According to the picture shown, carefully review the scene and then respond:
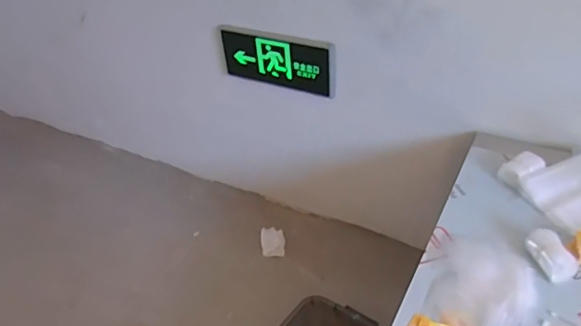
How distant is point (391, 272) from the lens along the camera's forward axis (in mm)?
1346

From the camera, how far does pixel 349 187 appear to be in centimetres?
154.9

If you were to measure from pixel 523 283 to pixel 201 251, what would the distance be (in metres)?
0.990

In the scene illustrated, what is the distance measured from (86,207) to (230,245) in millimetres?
554

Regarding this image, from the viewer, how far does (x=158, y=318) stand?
4.326 ft

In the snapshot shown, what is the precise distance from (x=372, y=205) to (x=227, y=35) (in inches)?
26.96

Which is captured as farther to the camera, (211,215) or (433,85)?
(211,215)

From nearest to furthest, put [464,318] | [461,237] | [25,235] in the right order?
[464,318] < [461,237] < [25,235]

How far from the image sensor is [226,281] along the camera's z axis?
55.38 inches

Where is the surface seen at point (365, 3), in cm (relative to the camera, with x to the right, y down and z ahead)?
(17.3, -36.9, 110.8)

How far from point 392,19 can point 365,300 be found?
745 millimetres

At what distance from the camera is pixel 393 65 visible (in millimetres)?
1246

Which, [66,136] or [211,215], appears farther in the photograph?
[66,136]

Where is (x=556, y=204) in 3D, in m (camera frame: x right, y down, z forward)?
(0.501, 0.078, 0.900)

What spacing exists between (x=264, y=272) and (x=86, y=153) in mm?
920

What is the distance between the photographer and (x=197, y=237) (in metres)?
1.554

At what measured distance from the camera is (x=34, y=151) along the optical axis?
1.902m

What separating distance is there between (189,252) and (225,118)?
3.544 ft

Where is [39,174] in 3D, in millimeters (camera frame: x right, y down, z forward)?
(-936, 45, 1783)

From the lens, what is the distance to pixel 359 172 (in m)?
1.528

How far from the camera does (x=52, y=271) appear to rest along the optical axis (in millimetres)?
1475

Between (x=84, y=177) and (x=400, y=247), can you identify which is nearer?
(x=400, y=247)

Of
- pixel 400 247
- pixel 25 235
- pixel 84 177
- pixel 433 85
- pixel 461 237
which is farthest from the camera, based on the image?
pixel 84 177
